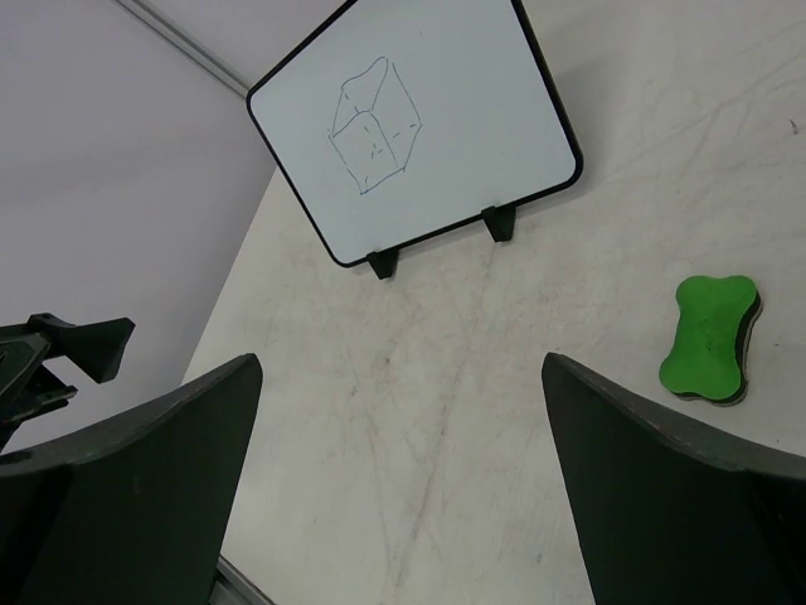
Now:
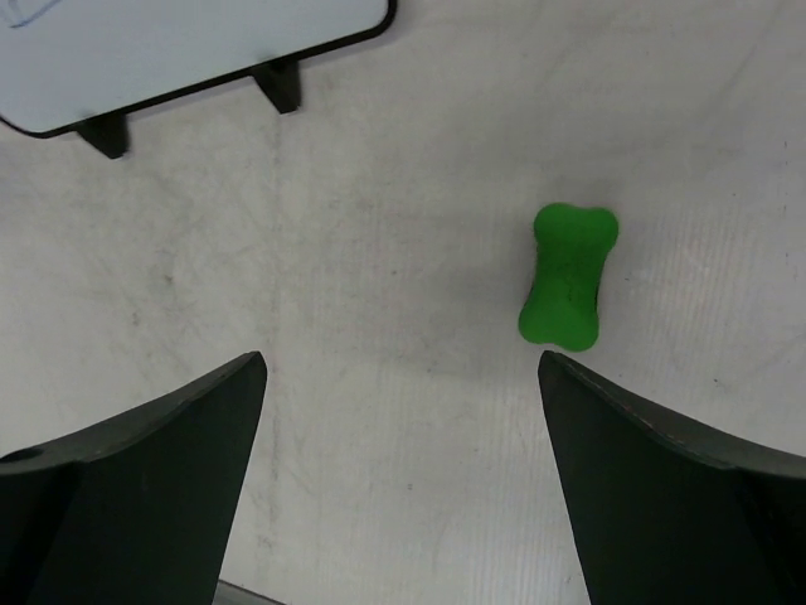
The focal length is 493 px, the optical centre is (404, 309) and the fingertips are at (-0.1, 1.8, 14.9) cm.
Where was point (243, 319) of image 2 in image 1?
[431, 389]
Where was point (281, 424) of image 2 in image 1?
[434, 482]
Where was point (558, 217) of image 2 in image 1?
[698, 285]
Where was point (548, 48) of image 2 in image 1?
[696, 185]
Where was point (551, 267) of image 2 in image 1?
[691, 324]
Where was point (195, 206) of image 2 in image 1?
[422, 308]
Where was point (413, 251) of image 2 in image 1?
[576, 331]
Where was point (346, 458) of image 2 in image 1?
[483, 520]
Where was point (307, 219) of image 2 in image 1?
[498, 313]
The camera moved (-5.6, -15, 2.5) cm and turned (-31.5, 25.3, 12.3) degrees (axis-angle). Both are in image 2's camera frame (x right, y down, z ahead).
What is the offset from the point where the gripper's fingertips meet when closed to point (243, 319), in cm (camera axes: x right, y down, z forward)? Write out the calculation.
Match in image 1: (431, 389)
Lens distortion: small
Without the rotation = (431, 389) rotated by (31.5, -25.3, -12.3) degrees = (179, 118)
Parallax in y = 118 - 319 = -201 px
Pixels from centre = 118 - 309 = -191 px
Depth = (focal length · move down - pixels from centre · move ahead) / parallax = (493 · (-15) - (-191) · 2.5) / (-201) = (-7395 - (-477.5)) / (-201) = -6917.5 / (-201) = 34.4 cm
Right of the camera = (x - centre x) · depth / focal length = (243 - 404) · 34.4 / 493 = -11.2 cm
Down from the camera = (y - centre y) · depth / focal length = (319 - 309) · 34.4 / 493 = 0.7 cm
Offset = (right, down, depth) - fingertips = (-11.2, 0.7, 34.4) - (-0.1, 1.8, 14.9) = (-11.1, -1.1, 19.5) cm
Between the fingers? no
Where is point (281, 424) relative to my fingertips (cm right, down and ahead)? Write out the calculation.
Match in image 1: (434, 482)
Lens distortion: small
Without the rotation = (434, 482) rotated by (31.5, -25.3, -12.3) degrees = (213, 217)
Parallax in y = 217 - 424 = -207 px
Pixels from centre = 217 - 309 = -92 px
Depth = (focal length · move down - pixels from centre · move ahead) / parallax = (493 · (-15) - (-92) · 2.5) / (-207) = (-7395 - (-230)) / (-207) = -7165 / (-207) = 34.6 cm
Right of the camera = (x - centre x) · depth / focal length = (281 - 404) · 34.6 / 493 = -8.6 cm
Down from the camera = (y - centre y) · depth / focal length = (424 - 309) · 34.6 / 493 = 8.1 cm
Offset = (right, down, depth) - fingertips = (-8.6, 8.1, 34.6) - (-0.1, 1.8, 14.9) = (-8.5, 6.3, 19.7) cm
Between the fingers? no
